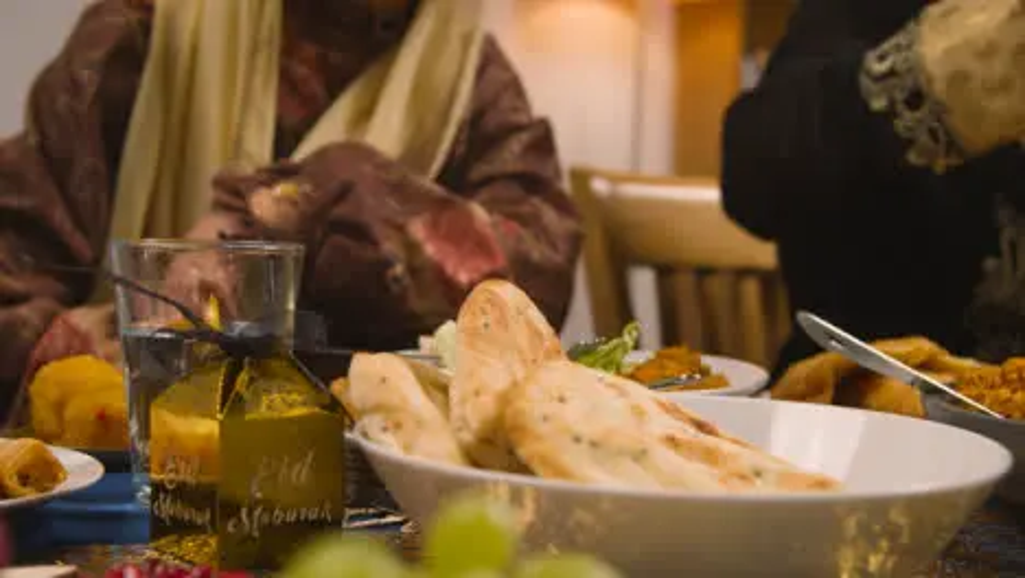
How far away does the drinking glass sit from the point where this was shot (feet)? 3.3 ft
depth from camera for the white ceramic dish at [721, 364]
Report lengths in feet. 4.4 ft
I want to know how far the silver serving spoon is from the camera. Report lengths in feet. 3.7 ft
In this image, which is closer: the naan bread at [634, 436] or the gold embroidered cuff at [910, 101]? the naan bread
